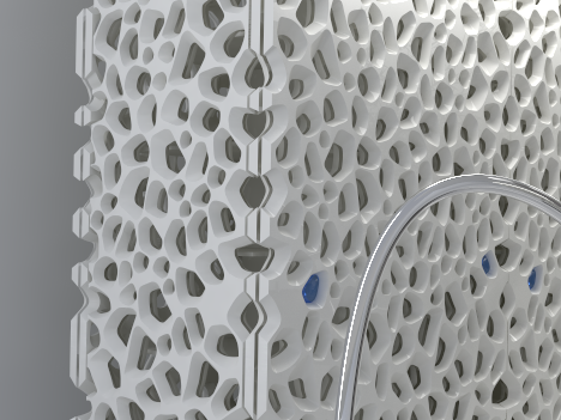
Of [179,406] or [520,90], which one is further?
[520,90]

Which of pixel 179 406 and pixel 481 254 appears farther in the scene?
pixel 481 254

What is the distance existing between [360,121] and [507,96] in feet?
4.39

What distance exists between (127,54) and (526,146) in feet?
8.25

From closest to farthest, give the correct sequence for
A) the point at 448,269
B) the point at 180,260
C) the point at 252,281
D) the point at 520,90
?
the point at 252,281
the point at 180,260
the point at 448,269
the point at 520,90

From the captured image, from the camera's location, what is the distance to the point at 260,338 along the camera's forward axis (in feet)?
14.3

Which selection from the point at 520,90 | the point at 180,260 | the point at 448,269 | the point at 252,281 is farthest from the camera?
the point at 520,90

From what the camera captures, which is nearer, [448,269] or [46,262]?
[448,269]

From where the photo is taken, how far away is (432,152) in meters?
5.31

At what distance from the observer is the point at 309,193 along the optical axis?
181 inches

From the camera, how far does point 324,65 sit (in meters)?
4.82

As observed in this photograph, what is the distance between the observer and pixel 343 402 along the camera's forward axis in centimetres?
332

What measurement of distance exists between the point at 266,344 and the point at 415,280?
4.13ft

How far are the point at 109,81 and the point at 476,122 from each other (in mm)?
1938

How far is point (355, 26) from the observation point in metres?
4.99

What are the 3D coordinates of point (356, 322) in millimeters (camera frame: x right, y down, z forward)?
(234, 350, 3328)

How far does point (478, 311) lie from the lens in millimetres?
5744

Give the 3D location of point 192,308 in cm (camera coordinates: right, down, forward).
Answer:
(-38, 43, 462)

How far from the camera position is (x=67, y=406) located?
640cm

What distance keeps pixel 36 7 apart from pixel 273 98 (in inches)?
96.2

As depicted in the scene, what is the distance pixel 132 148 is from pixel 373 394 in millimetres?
1591

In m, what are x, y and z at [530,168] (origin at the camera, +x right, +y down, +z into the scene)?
(1.39, -0.23, 6.11)

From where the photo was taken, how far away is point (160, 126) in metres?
4.77
